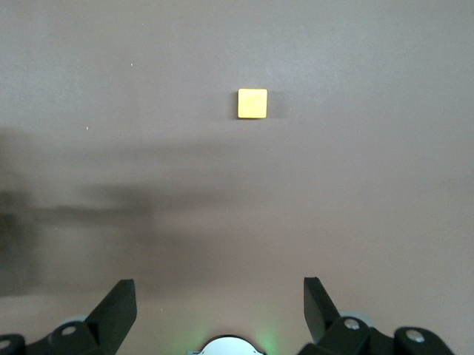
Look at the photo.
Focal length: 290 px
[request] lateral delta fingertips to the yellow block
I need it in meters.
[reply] Right by 0.039 m
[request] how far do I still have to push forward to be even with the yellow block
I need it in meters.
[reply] 0.367 m
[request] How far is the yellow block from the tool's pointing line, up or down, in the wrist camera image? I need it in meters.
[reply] Up by 0.160 m
